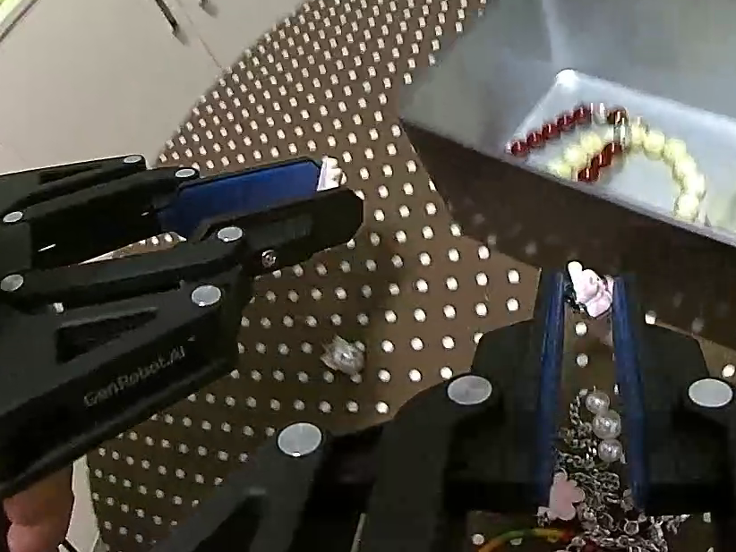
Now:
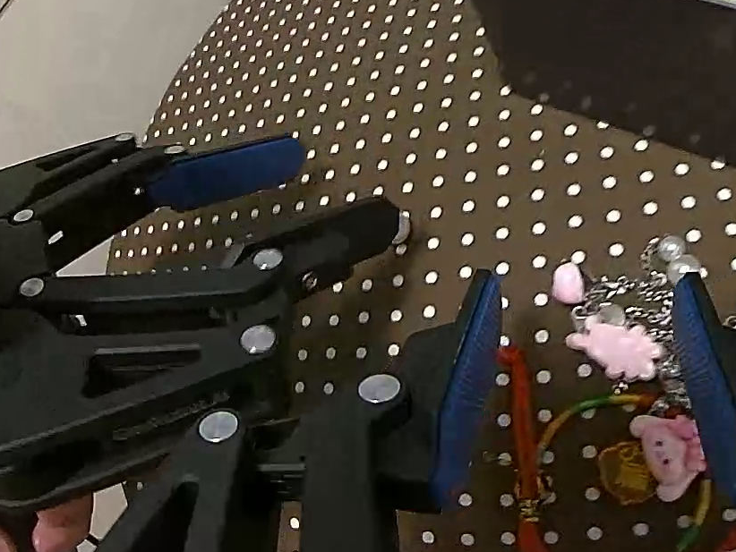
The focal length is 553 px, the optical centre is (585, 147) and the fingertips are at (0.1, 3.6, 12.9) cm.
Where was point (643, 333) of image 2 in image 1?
[566, 478]
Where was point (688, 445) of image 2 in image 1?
out of view
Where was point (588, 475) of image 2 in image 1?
out of view
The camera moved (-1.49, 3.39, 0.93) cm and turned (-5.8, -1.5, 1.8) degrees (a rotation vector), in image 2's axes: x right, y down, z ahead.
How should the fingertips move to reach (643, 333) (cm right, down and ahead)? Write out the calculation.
In image 1: (566, 478)
Lens distortion: too large to triangulate
Depth ≈ 14.4 cm
Right of the camera ≈ 1.6 cm
Down from the camera ≈ 5.1 cm
From the fingertips = (right, down, depth) - fingertips = (1.6, 5.1, 14.4) - (0.1, 3.6, 12.9) = (1.5, 1.5, 1.5) cm
Between the fingers? maybe
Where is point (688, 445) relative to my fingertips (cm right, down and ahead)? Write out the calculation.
In image 1: out of view, so can't triangulate
Depth ≈ 12.1 cm
Right of the camera ≈ 2.5 cm
Down from the camera ≈ 7.4 cm
From the fingertips = (right, down, depth) - fingertips = (2.5, 7.4, 12.1) - (0.1, 3.6, 12.9) = (2.4, 3.8, -0.8) cm
Between the fingers? no
